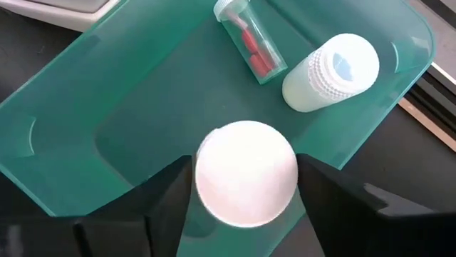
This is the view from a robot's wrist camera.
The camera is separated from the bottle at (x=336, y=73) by 115 mm.
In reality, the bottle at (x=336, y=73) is 30 mm wide.
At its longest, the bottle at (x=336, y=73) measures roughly 62 mm.
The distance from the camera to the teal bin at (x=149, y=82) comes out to 163 mm.
